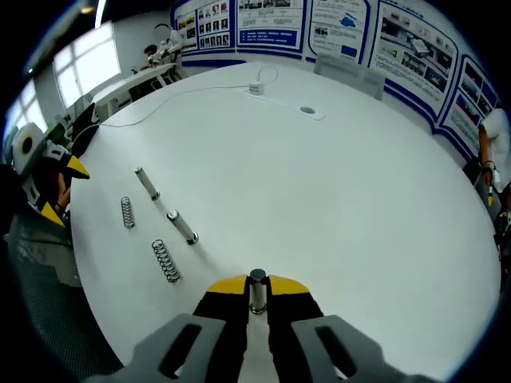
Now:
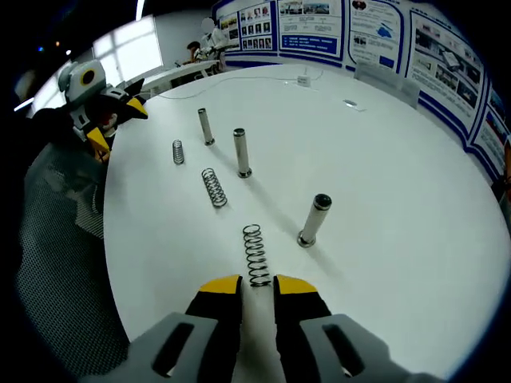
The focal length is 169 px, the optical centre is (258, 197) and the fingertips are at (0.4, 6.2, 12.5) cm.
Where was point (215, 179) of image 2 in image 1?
[165, 249]
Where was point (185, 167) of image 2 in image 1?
[137, 231]
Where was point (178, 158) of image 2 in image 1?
[128, 220]
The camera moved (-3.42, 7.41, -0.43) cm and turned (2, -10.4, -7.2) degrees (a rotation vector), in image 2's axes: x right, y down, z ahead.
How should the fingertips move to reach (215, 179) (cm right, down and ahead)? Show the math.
In image 1: (165, 249)
Lens distortion: too large to triangulate
Depth ≈ 18.8 cm
Right of the camera = (x - centre x) * depth / focal length = (215 - 258) * 18.8 / 169 = -4.8 cm
Down from the camera = (y - centre y) * depth / focal length = (179 - 197) * 18.8 / 169 = -2.0 cm
Offset = (right, down, depth) - fingertips = (-4.8, -2.0, 18.8) - (0.4, 6.2, 12.5) = (-5.2, -8.2, 6.3) cm
Between the fingers? no
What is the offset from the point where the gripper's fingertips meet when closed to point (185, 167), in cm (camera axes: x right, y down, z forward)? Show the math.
In image 1: (137, 231)
Lens distortion: too large to triangulate
Depth ≈ 21.4 cm
Right of the camera ≈ -9.9 cm
Down from the camera ≈ -4.0 cm
Offset = (right, down, depth) - fingertips = (-9.9, -4.0, 21.4) - (0.4, 6.2, 12.5) = (-10.3, -10.2, 8.9) cm
Between the fingers? no
